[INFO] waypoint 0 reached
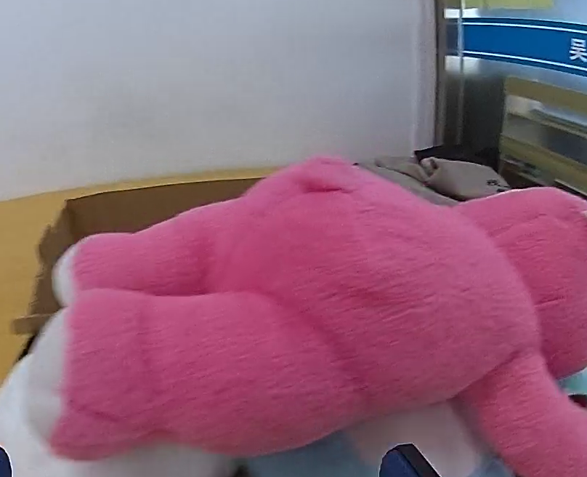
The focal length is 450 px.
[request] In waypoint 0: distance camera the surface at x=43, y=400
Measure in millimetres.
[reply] Roughly 127 millimetres
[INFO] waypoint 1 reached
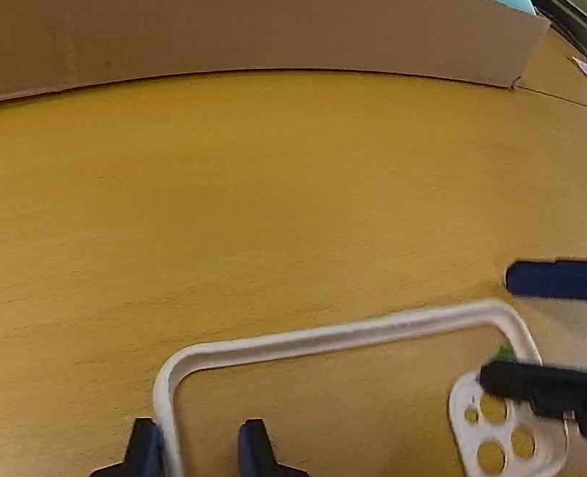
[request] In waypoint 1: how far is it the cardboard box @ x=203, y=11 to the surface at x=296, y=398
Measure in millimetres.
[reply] Roughly 185 millimetres
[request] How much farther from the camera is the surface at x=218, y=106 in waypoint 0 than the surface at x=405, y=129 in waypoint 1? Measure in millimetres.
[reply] 747 millimetres
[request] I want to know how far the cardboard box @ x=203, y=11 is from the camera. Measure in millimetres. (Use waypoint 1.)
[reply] Roughly 203 millimetres
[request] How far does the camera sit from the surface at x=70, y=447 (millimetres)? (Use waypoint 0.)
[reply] Roughly 126 millimetres
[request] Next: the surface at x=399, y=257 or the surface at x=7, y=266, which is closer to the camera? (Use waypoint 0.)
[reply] The surface at x=399, y=257
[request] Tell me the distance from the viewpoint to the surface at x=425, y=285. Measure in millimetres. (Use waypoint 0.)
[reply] Roughly 152 millimetres
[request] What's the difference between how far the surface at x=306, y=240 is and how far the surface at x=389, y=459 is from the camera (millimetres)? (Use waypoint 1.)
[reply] Roughly 48 millimetres
